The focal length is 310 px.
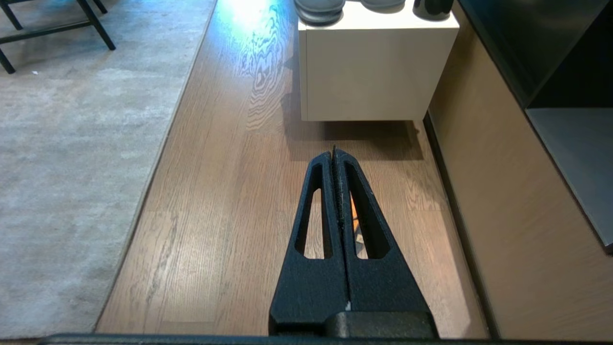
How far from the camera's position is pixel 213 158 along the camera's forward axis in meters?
1.019

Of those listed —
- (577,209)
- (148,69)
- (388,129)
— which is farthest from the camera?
(148,69)

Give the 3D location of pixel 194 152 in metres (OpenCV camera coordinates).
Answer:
(-0.374, -0.062, 1.037)

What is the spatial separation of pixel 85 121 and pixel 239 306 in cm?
91.3

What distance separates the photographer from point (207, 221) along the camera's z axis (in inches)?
34.74

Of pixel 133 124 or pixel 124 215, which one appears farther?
pixel 133 124

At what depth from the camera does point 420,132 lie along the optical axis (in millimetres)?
1092

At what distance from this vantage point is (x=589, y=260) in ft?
1.495

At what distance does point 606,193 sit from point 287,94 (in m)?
0.981

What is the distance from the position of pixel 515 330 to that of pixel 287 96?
99.3 centimetres

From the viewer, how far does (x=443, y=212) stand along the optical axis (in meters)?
0.891

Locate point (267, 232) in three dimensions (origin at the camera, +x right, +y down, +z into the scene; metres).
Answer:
(-0.106, 0.172, 0.858)

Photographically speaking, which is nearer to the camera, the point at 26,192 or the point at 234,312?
the point at 234,312

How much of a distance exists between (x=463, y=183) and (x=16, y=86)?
170.2cm

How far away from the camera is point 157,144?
1.055m

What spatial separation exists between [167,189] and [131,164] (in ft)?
0.564

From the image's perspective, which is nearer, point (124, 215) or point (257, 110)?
point (124, 215)

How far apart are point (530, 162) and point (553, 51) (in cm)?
20.3

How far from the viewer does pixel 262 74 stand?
129.0cm

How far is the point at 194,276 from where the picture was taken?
2.584 feet

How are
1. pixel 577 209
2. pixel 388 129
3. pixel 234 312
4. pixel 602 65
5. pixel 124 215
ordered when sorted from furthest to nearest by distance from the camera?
pixel 388 129, pixel 124 215, pixel 234 312, pixel 602 65, pixel 577 209

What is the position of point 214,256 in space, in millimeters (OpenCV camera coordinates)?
(-244, 229, 819)

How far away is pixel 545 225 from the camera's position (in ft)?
1.777
